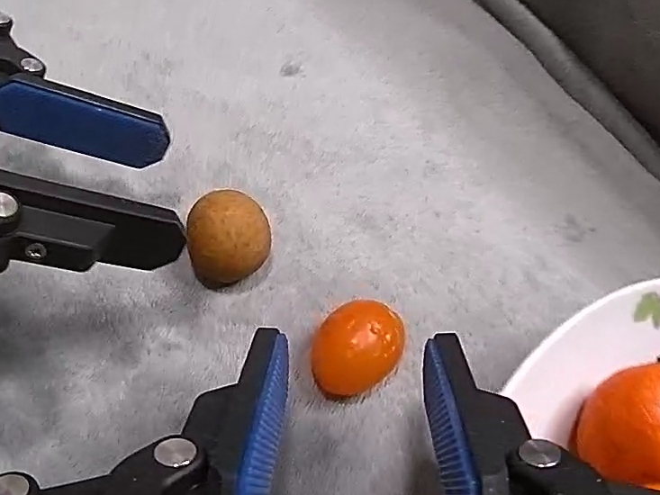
Prompt: Imagine someone sliding the mandarin over to the small orange kumquat. Right or left, in the image?
Response: left

Prompt: Is the small orange kumquat more than 1.3 cm in width?
Response: yes

Prompt: On the screen, to get to the small orange kumquat, which vertical direction does the mandarin need to take?
Response: up

